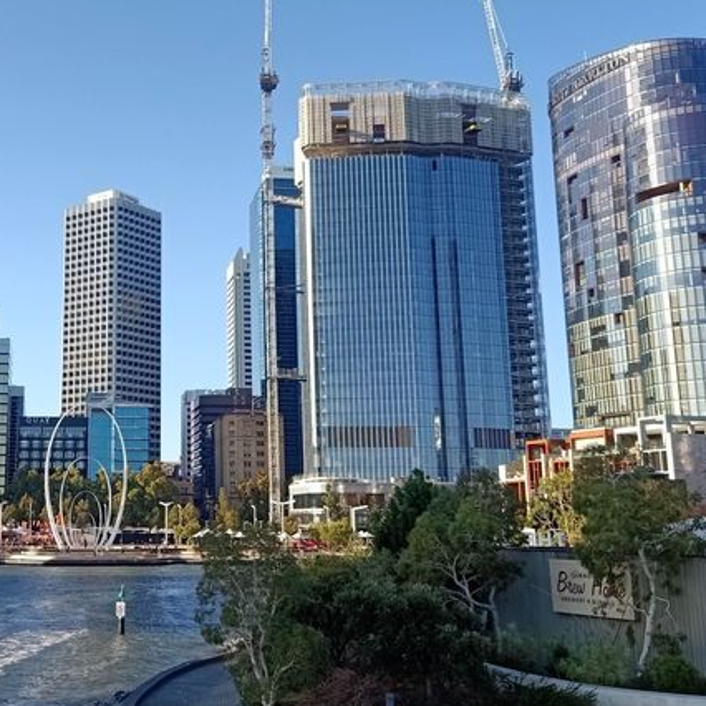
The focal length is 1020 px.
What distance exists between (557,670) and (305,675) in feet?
30.7

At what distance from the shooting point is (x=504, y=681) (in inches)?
1346

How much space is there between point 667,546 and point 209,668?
28270mm

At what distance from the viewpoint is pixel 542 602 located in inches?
1664

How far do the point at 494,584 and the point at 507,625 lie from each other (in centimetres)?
175

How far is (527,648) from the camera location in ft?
127

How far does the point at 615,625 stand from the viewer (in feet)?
125

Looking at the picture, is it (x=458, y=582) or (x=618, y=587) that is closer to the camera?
(x=618, y=587)

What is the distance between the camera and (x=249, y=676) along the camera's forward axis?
32.2m

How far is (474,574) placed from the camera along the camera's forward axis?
43.4 meters

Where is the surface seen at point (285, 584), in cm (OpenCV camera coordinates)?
(-205, 702, 3141)

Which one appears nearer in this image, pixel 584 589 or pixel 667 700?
pixel 667 700

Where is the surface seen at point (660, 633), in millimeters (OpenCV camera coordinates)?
(10587, 9665, 35946)

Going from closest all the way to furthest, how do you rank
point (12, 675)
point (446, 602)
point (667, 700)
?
point (667, 700) < point (446, 602) < point (12, 675)

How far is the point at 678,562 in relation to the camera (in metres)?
35.1

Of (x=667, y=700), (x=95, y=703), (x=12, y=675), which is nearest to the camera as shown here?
(x=667, y=700)

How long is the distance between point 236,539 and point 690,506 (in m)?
18.8

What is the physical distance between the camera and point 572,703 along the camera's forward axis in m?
32.3

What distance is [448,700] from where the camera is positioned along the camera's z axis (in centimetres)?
3328

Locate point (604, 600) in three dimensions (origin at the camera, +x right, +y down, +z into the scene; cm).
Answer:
(927, 914, 3843)

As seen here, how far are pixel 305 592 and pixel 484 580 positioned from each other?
1312 centimetres

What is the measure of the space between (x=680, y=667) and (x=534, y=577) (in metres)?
9.34

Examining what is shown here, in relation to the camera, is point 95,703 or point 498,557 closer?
point 498,557
